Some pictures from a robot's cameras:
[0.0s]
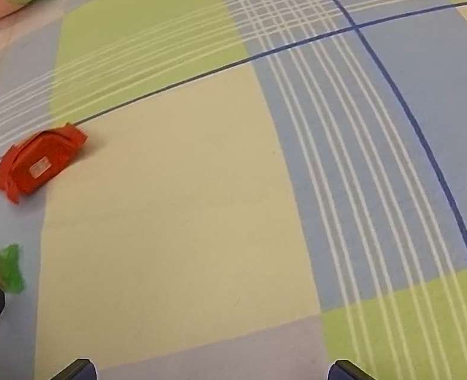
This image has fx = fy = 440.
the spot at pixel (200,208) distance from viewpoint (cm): 23.0
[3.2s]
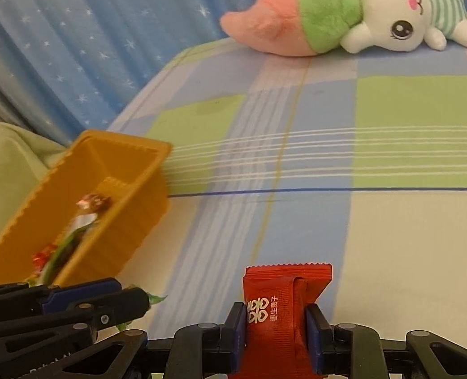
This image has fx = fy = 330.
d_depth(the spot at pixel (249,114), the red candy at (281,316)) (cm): 28.2
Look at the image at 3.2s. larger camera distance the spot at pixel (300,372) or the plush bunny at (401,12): plush bunny at (401,12)
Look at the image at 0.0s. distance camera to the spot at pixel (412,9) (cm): 27.7
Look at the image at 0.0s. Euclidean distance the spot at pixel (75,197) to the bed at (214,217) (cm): 9.4
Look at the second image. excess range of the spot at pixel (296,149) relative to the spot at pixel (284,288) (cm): 19.3
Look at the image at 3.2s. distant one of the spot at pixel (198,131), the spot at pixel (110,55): spot at pixel (110,55)
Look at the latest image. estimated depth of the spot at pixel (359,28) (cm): 37.7
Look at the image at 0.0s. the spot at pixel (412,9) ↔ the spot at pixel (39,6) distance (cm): 38.9
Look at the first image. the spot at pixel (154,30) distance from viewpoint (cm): 33.6
